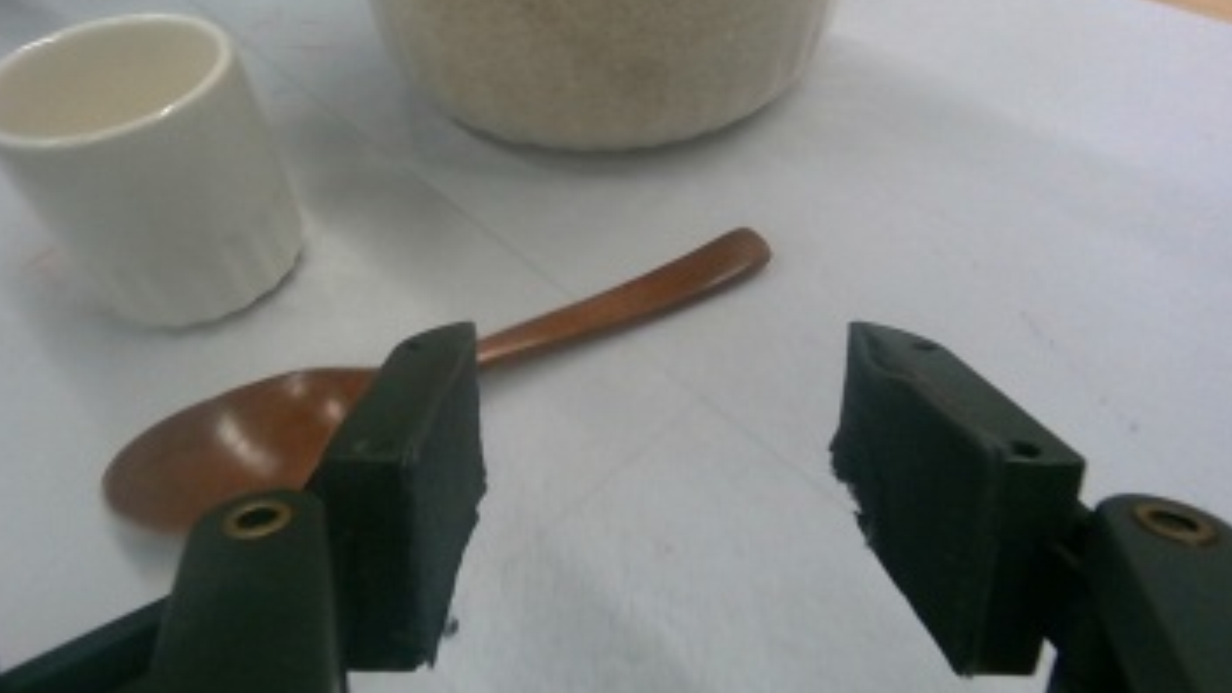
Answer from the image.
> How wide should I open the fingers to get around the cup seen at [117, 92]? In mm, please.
Best guess: 59 mm.
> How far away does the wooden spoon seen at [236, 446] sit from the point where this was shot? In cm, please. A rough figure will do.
It's about 18 cm away.
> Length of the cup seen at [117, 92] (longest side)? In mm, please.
I'd guess 85 mm.
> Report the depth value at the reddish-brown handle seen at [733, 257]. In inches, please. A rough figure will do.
Roughly 9 in.
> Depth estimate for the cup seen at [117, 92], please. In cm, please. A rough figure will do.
The camera is 22 cm from the cup seen at [117, 92].
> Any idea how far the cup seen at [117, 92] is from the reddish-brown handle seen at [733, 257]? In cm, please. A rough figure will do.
Just about 18 cm.
